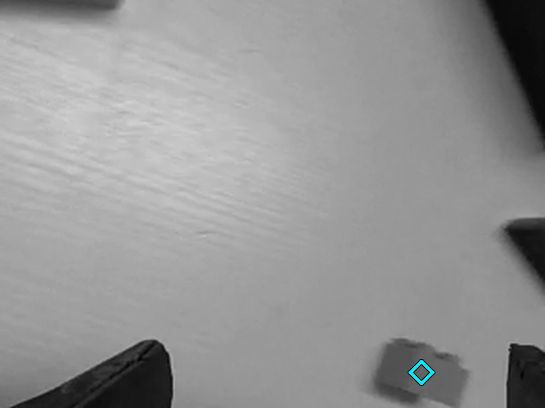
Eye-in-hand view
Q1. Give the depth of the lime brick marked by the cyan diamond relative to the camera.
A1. Estimated at 12.5 in.

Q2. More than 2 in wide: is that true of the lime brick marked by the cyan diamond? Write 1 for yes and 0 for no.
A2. 0

